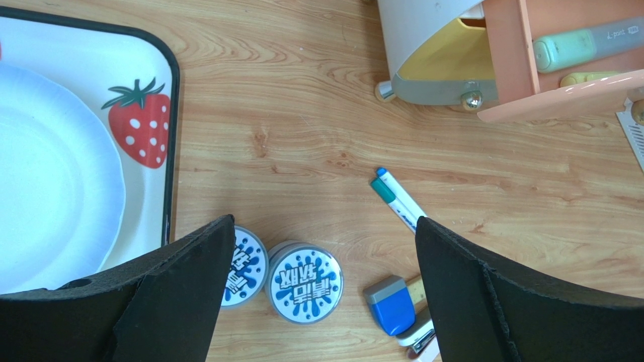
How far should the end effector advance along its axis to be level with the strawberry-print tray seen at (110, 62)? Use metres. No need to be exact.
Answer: Roughly 0.20 m.
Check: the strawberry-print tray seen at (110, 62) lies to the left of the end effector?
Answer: Yes
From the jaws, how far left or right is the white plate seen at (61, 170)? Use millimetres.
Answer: About 221 mm left.
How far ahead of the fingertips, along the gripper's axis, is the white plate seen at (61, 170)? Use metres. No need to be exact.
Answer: Close to 0.10 m.
